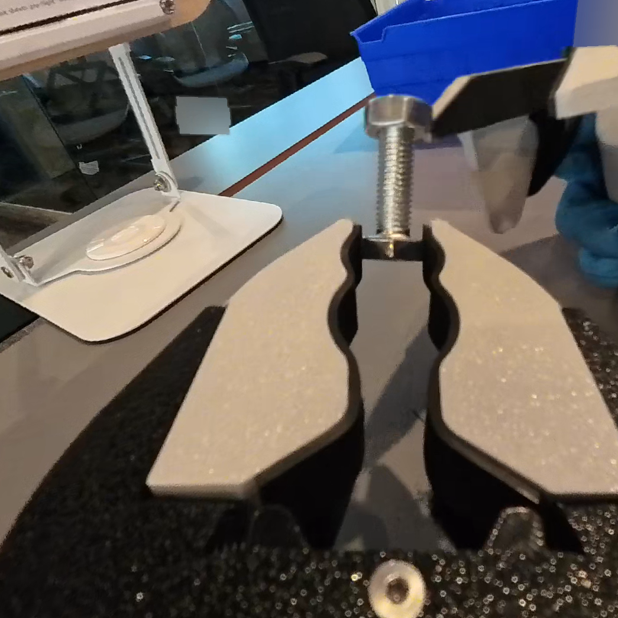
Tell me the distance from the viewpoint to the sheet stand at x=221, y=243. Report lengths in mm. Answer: 375 millimetres
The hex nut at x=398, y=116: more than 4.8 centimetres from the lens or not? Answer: yes
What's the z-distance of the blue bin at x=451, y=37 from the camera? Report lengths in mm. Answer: 353 millimetres
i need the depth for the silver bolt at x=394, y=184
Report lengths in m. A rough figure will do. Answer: 0.12 metres
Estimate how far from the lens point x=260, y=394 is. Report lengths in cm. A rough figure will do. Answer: 8 centimetres
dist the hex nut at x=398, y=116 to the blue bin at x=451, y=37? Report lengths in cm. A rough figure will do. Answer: 31 centimetres
